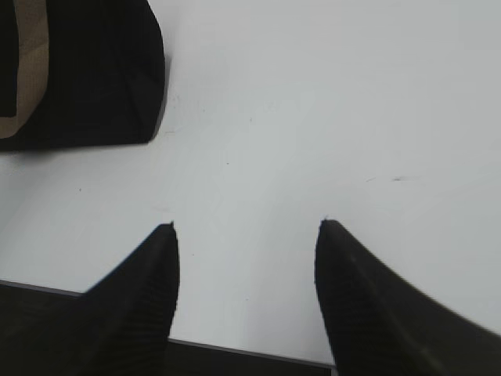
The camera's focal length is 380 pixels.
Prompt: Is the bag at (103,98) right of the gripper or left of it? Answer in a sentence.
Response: To bring the tool in line with the bag at (103,98), nudge it left.

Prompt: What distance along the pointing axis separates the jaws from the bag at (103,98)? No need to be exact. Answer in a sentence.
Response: Looking down the gripper's axis, the fingertips are behind the bag at (103,98) by 27 centimeters.

